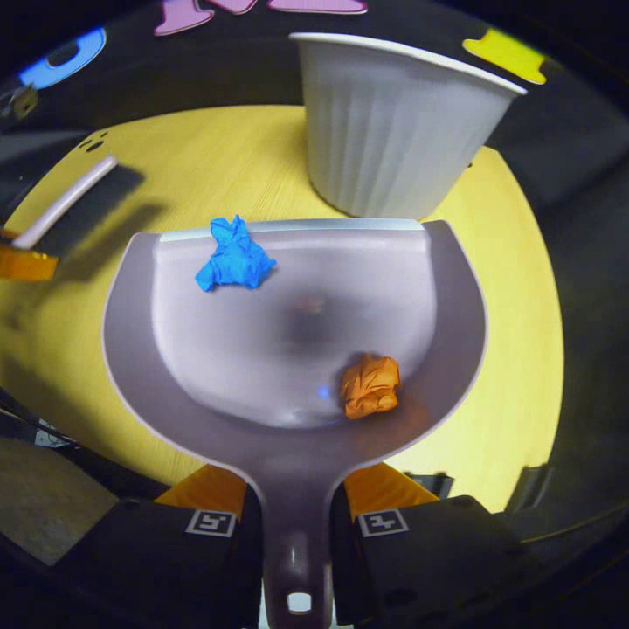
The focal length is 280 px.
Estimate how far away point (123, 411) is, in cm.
23.2
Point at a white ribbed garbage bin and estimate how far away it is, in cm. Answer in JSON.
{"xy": [393, 131], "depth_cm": 15.1}
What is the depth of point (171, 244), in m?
0.174
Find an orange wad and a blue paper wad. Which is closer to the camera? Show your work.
Orange wad: pixel (371, 385), depth ≈ 13.6 cm
Blue paper wad: pixel (233, 258), depth ≈ 16.4 cm
Depths: 13.6 < 16.4
Closer: orange wad
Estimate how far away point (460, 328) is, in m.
0.132
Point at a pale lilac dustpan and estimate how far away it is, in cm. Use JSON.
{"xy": [294, 420], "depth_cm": 14.6}
